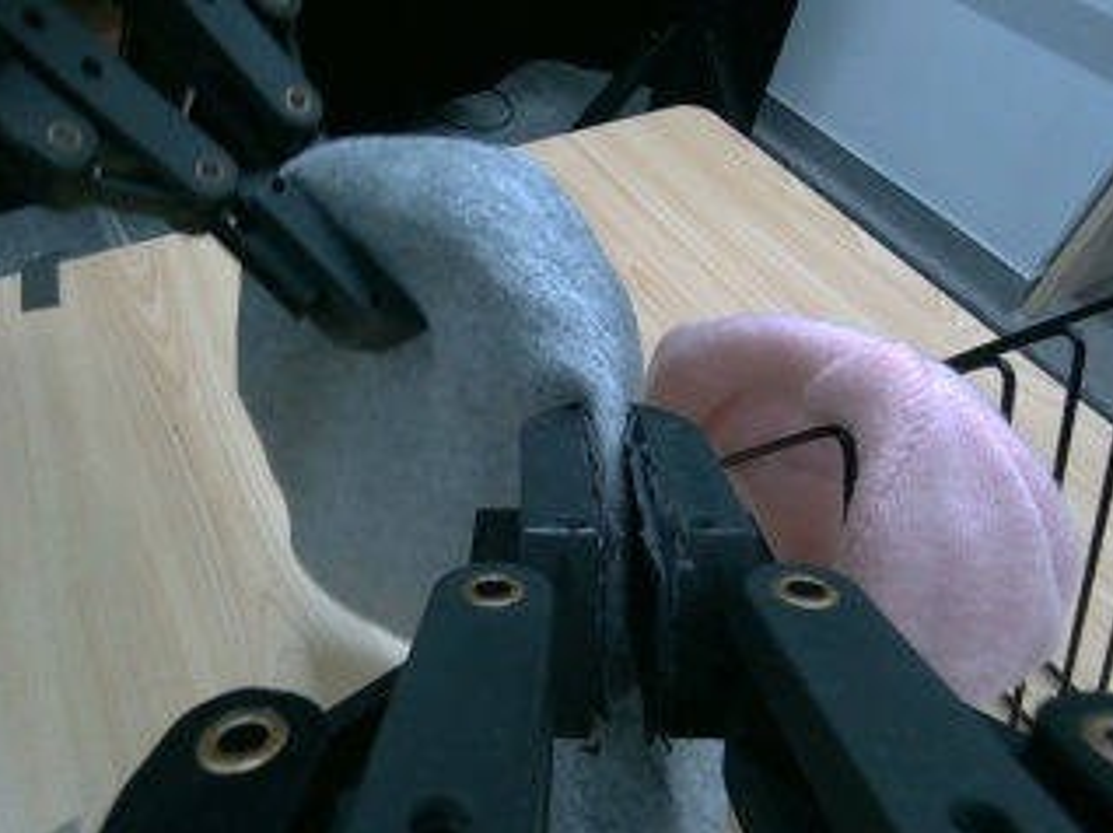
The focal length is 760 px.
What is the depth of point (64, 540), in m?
0.357
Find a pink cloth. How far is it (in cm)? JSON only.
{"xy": [953, 540], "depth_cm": 19.0}
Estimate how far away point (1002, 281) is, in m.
1.416
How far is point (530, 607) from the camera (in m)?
0.066
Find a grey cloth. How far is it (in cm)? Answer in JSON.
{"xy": [551, 341], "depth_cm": 9.9}
